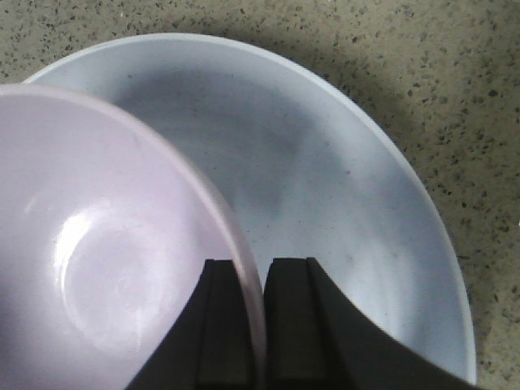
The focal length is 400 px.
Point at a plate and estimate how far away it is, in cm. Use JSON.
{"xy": [317, 183], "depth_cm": 16.0}
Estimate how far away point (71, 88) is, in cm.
16.9
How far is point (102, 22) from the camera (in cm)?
20.1
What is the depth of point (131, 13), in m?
0.199
